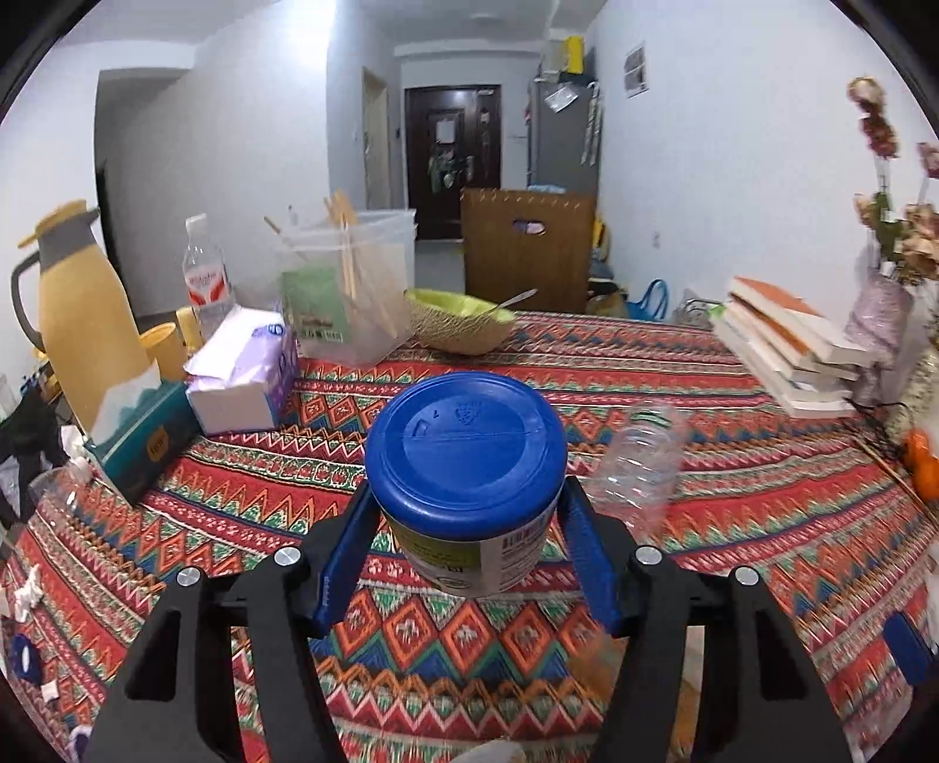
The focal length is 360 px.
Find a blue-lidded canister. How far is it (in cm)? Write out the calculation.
Position in the image: (464, 454)
Edges: (388, 522), (564, 436)
Size in the image = √((564 − 388)² + (522 − 436)²) = 196 px
Actual size ≈ 5.7 cm
Depth = focal length × actual size / size in the image = 360 × 5.7 / 196 = 10.5 cm
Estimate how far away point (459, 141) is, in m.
3.65
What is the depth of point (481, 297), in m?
1.05
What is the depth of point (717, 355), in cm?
46.9
